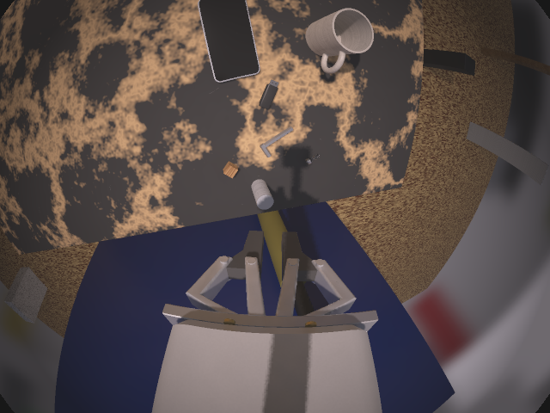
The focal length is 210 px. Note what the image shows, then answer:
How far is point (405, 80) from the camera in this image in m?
0.344

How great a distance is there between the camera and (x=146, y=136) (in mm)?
296

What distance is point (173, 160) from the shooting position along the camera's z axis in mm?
335

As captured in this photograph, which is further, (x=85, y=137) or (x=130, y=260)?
(x=130, y=260)

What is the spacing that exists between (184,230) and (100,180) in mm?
671

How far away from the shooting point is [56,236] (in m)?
0.323

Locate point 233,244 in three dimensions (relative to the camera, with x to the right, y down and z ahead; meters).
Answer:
(-0.178, 0.164, 0.863)

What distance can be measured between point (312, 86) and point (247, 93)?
117 mm

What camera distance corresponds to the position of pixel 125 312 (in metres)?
0.558

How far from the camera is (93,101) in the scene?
0.740 feet

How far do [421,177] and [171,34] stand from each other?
2282mm

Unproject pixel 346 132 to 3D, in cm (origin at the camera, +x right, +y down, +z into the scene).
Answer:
(14.8, -15.3, 39.0)

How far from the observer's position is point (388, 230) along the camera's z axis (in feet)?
6.784

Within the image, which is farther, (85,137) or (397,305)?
(397,305)

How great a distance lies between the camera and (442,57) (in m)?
0.784

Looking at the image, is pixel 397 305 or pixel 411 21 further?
pixel 397 305

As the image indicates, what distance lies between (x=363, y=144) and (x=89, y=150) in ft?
1.857
